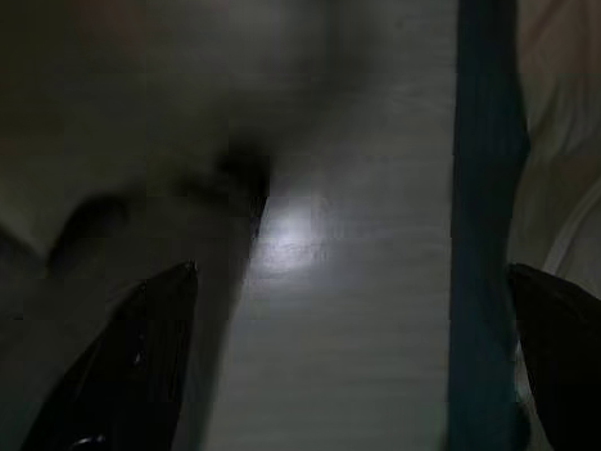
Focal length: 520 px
**Range to point column 533, row 318 (millimetres)? Answer in JSON.**
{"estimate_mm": 101}

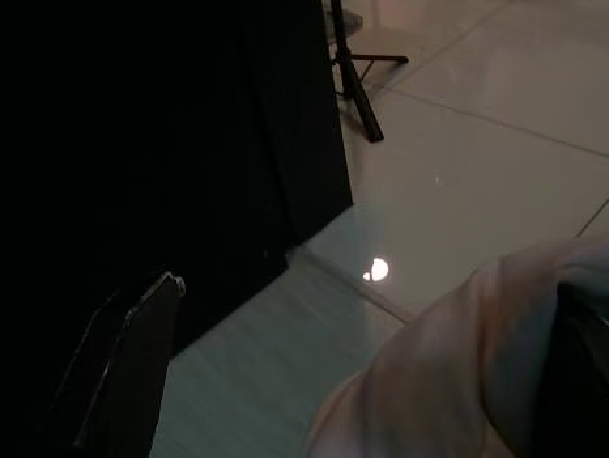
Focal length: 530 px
**Range to point column 225, row 258 (millimetres)? Answer in JSON.**
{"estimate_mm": 890}

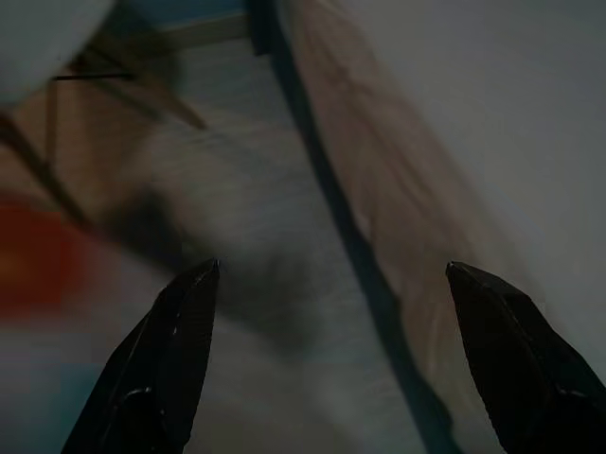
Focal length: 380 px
**Range to point column 419, row 304 (millimetres)? Answer in JSON.**
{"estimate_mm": 389}

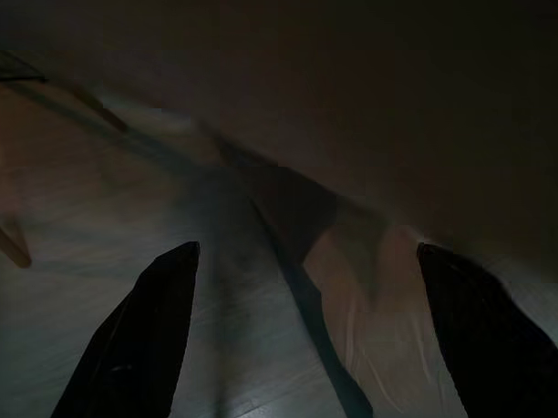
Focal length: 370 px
**Range to point column 160, row 150 (millimetres)? Answer in JSON.**
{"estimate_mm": 871}

